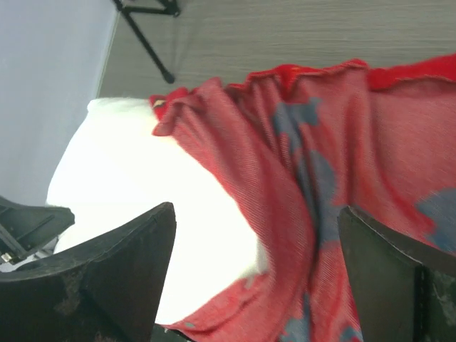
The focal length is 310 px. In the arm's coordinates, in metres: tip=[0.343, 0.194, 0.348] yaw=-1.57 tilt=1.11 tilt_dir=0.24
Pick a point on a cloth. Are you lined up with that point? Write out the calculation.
Cloth: at (424, 142)
Where the gripper would land if it went straight down: (317, 219)
Offset right in the picture: about 0.084 m
Offset up in the picture: about 0.059 m
Picture right, in the arm's axes = (cos(yaw), sin(yaw)) = (cos(-1.57), sin(-1.57)) = (0.001, -1.000)
Picture up, in the arm's axes = (-sin(yaw), cos(yaw)) = (1.000, 0.001)
Move = offset right * picture right + offset up * picture up = 0.084 * (0.001, -1.000) + 0.059 * (1.000, 0.001) = (0.059, -0.084) m
Target = tip + move = (0.343, 0.194) + (0.059, -0.084) = (0.402, 0.110) m
Length of the move = sqrt(0.059^2 + (-0.084)^2) = 0.103 m
Lined up (within 0.02 m)? 0.103 >= 0.02, so no
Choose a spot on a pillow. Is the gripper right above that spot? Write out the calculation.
Pillow: at (126, 170)
Where the gripper would land if it went straight down: (317, 219)
Offset right in the picture: about -0.227 m
Offset up in the picture: about 0.060 m
Picture right, in the arm's axes = (cos(yaw), sin(yaw)) = (cos(-1.57), sin(-1.57)) = (0.001, -1.000)
Picture up, in the arm's axes = (-sin(yaw), cos(yaw)) = (1.000, 0.001)
Move = offset right * picture right + offset up * picture up = -0.227 * (0.001, -1.000) + 0.060 * (1.000, 0.001) = (0.060, 0.227) m
Target = tip + move = (0.343, 0.194) + (0.060, 0.227) = (0.403, 0.421) m
Length of the move = sqrt(0.060^2 + 0.227^2) = 0.235 m
Lined up (within 0.02 m)? 0.235 >= 0.02, so no
